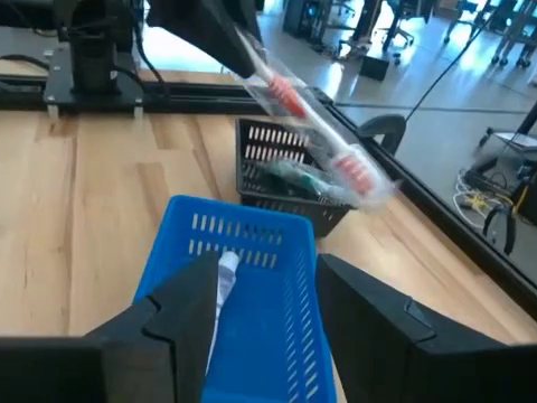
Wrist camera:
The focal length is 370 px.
The axial distance from the jaws to the blue bin near (254, 284) is 161 mm.
